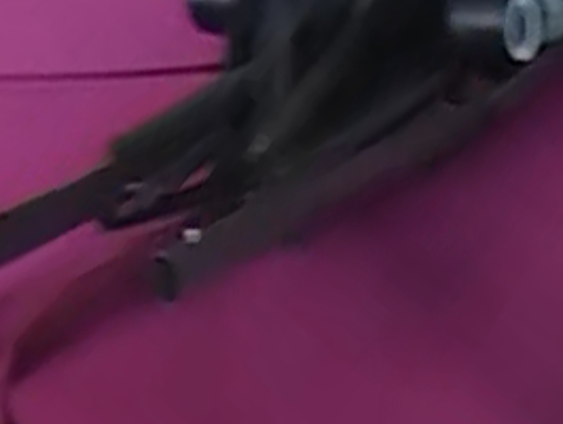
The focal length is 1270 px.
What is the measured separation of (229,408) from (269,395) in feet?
0.077

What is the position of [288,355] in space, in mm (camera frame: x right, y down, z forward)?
(5, 85, 754)

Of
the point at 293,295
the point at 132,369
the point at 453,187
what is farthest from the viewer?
the point at 453,187

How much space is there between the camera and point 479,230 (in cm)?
90.5

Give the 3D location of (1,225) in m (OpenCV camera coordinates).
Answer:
(-0.176, 0.009, 0.826)

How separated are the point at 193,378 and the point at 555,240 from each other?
1.060ft

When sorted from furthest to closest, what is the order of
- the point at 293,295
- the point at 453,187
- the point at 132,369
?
the point at 453,187
the point at 293,295
the point at 132,369

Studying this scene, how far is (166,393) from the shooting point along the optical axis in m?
0.723

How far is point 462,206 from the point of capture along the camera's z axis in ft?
2.995

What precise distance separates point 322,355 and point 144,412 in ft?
0.366

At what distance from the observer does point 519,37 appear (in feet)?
2.841

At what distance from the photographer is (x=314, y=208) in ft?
2.938

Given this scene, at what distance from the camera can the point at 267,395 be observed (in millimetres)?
715

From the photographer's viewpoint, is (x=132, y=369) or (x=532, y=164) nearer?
(x=132, y=369)

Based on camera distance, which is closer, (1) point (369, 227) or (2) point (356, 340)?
(2) point (356, 340)

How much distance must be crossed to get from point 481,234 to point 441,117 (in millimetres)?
90

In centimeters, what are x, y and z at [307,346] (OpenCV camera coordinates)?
(1.6, 8.1, 77.0)

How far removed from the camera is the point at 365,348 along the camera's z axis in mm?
781

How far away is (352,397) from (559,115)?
387mm

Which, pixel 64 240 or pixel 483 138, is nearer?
pixel 64 240

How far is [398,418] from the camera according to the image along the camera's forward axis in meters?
0.724

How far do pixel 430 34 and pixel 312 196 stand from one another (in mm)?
147

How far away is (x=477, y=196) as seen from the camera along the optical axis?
92.6 cm
